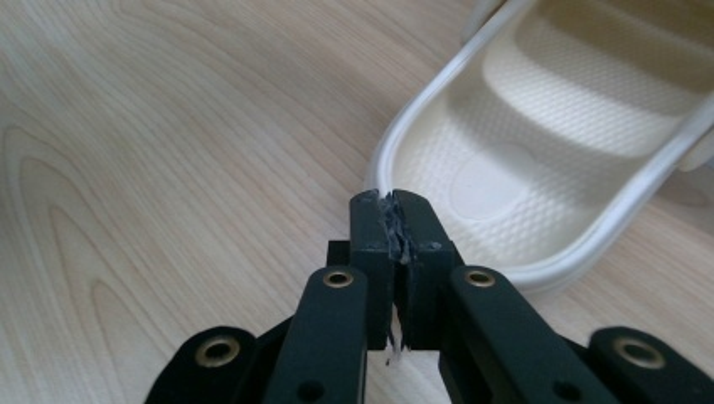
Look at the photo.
[request] Along the viewing direction, how far away is the surface at (x=138, y=116) in centimeters? Answer in JSON.
[reply] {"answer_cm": 20}
[request] At what distance from the camera does the surface at (x=61, y=132) appear in centimeters? Answer in JSON.
[reply] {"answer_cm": 20}
[request] what is distance of the surface at (x=118, y=315) to the camera
In centimeters, please. Answer in JSON.
[reply] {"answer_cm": 15}
[request] Please tell me the depth of the surface at (x=526, y=241) as seen from the camera. In centimeters, please. Answer in JSON.
[reply] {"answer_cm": 15}
[request] How far is the surface at (x=708, y=246) from me, looking through this camera in centimeters? Answer in JSON.
[reply] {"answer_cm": 15}
[request] what is distance of the surface at (x=128, y=186) to the camera
In centimeters, please. Answer in JSON.
[reply] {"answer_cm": 18}
